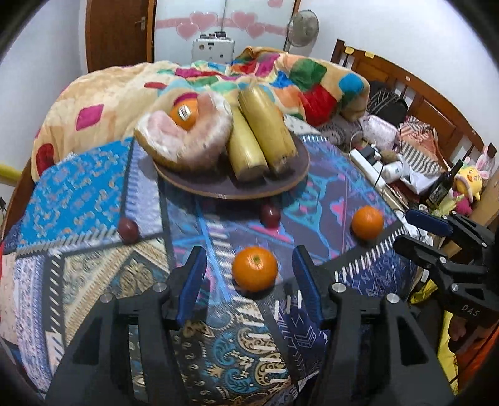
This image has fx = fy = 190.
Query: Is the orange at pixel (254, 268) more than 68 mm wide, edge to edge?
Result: No.
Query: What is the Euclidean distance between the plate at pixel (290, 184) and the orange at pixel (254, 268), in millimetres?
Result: That's roughly 95 mm.
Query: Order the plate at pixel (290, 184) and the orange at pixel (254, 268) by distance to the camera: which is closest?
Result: Going with the orange.
